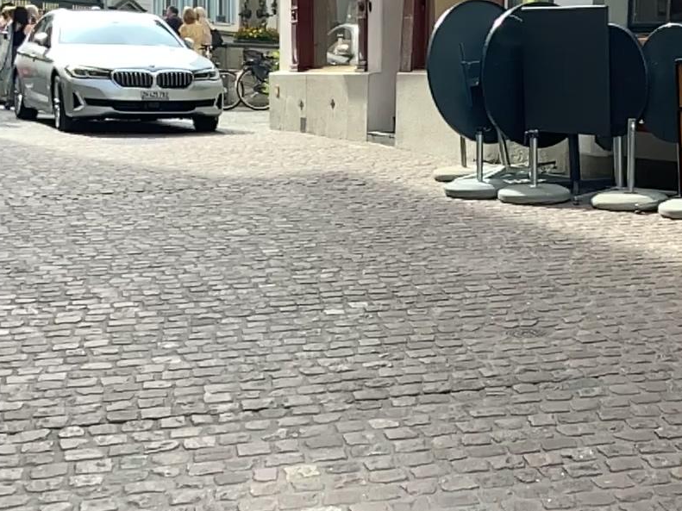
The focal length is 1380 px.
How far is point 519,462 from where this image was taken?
142 inches

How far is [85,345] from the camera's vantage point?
5.03 meters

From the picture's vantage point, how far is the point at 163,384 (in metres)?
4.50

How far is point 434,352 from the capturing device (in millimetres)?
4719
